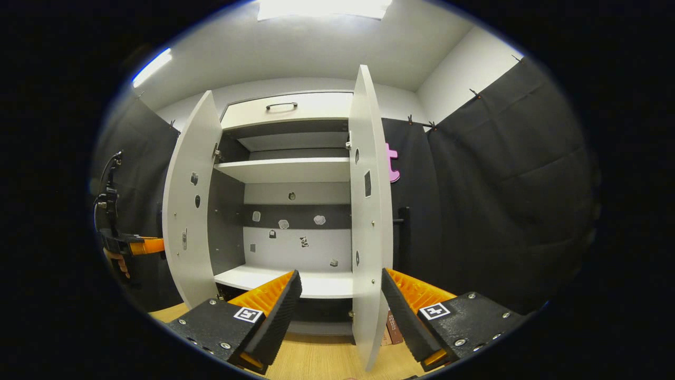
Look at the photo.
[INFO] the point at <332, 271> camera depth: 49.5 cm
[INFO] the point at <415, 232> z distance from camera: 68.6 cm
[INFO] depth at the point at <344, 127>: 40.0 cm
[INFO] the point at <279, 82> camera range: 144.6 cm
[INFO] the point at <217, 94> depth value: 132.0 cm
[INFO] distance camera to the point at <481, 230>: 48.8 cm
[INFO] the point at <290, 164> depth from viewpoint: 37.0 cm
